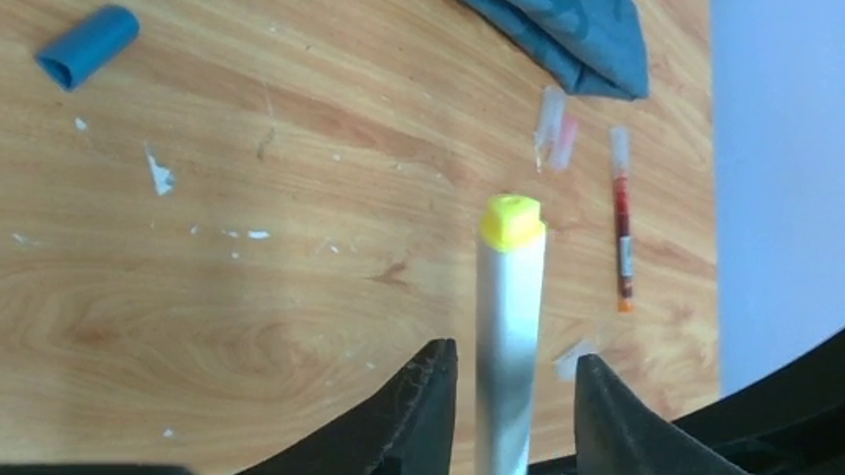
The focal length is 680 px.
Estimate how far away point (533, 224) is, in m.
0.127
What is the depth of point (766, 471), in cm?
16.4
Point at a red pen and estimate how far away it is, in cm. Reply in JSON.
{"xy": [618, 131], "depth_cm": 54.2}
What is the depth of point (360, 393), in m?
0.300
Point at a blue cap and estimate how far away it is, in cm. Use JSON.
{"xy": [106, 32], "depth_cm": 20.7}
